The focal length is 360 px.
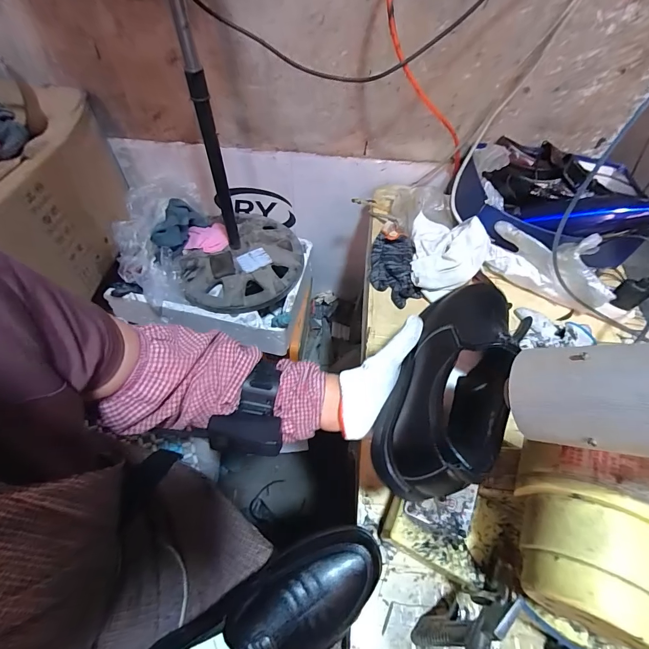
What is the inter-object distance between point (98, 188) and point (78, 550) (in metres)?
0.72

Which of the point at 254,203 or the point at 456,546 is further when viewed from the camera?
the point at 254,203

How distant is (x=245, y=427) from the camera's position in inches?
13.34

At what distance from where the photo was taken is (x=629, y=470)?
0.28 m

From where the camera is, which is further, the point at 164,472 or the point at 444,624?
the point at 164,472

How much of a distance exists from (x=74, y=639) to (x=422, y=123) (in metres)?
0.87

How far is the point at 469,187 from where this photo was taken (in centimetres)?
66.5

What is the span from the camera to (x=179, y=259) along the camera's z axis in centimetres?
81.5

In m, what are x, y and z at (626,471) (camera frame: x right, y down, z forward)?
(0.234, 0.114, 0.278)

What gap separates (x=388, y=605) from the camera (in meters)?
0.40

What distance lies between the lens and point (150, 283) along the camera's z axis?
781 millimetres

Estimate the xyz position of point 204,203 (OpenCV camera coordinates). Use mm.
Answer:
(-304, -306, 907)

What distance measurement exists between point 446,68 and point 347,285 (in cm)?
60.9

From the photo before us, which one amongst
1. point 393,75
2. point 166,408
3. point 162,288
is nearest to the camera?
point 166,408

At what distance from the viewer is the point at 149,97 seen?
73.0 cm

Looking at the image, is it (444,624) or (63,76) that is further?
(63,76)

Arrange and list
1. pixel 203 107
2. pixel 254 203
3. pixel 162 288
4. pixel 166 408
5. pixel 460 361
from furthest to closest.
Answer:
1. pixel 254 203
2. pixel 162 288
3. pixel 203 107
4. pixel 460 361
5. pixel 166 408

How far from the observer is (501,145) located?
666 mm

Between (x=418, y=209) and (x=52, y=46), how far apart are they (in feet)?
2.50

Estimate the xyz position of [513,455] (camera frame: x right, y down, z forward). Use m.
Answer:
(0.212, 0.147, 0.403)

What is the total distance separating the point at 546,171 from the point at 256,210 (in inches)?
25.32

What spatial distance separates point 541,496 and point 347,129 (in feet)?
2.37

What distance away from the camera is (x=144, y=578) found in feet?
1.19
